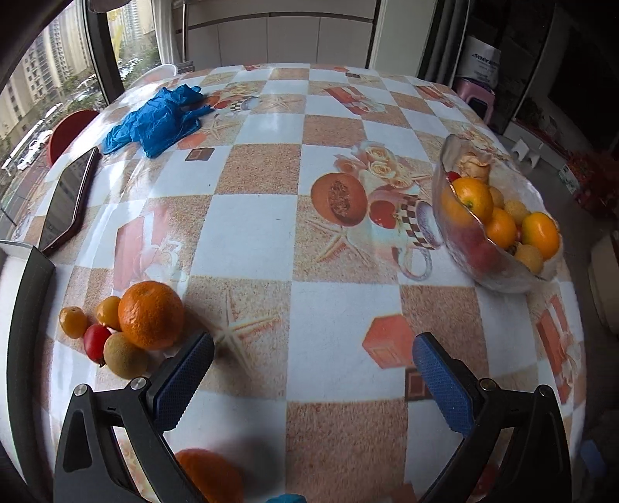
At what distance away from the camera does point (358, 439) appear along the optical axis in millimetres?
96

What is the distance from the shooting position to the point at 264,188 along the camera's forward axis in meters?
0.167

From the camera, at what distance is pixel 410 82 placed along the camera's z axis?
1.078ft

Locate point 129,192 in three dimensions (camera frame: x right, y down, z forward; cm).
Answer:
(-16.7, -6.6, 16.3)

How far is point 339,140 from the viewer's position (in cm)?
20.3

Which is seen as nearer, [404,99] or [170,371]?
[170,371]

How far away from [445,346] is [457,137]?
15.0cm

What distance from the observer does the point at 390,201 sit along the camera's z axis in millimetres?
170

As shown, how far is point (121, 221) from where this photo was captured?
148mm

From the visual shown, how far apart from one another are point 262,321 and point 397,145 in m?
0.207

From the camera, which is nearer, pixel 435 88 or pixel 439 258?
pixel 439 258

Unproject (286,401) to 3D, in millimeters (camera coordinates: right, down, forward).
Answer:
(-13, 68, 104)

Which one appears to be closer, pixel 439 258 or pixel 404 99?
pixel 439 258

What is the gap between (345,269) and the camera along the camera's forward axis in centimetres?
14.0

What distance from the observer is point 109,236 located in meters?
0.141

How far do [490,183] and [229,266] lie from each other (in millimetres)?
216

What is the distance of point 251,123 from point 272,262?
16.9 cm

